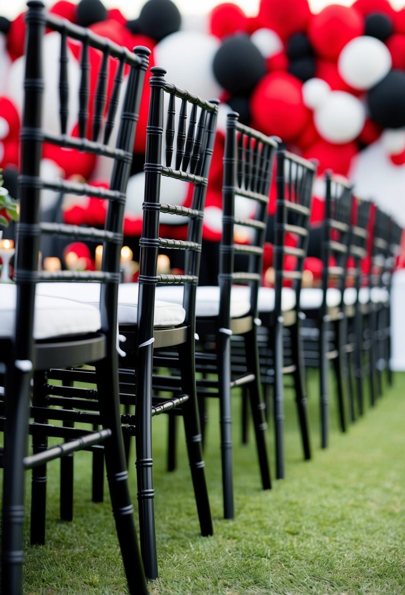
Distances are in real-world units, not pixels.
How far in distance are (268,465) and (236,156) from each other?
32.1 inches

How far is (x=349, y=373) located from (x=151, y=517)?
5.82 ft

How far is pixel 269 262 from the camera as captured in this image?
4.40m

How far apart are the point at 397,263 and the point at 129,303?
3671mm

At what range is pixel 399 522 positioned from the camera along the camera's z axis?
1.51 m

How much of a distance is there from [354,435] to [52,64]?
3.13 m

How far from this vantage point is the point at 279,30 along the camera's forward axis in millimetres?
4770

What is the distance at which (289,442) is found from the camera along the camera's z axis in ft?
7.87

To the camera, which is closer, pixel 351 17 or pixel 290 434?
pixel 290 434

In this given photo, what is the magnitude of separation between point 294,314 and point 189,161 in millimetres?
908

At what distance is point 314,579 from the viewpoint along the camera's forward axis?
1193 millimetres

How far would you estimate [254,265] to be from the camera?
173cm

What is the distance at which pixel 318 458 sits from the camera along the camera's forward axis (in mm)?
2137

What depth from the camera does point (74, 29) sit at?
85cm

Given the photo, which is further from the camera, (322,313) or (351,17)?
(351,17)

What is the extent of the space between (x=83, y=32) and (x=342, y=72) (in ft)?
13.2

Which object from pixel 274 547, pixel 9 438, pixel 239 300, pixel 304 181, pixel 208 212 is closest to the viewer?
pixel 9 438

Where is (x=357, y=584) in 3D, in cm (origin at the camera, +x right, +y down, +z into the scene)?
(27, 50, 116)

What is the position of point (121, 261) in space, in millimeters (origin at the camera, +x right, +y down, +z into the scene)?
(-292, -132, 2414)

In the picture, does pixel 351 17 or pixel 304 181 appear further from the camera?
pixel 351 17

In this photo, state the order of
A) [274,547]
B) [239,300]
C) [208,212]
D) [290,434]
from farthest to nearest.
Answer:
1. [208,212]
2. [290,434]
3. [239,300]
4. [274,547]

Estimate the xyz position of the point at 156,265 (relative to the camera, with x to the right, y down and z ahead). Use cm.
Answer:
(-8, -6, 118)

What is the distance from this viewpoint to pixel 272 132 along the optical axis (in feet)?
15.6
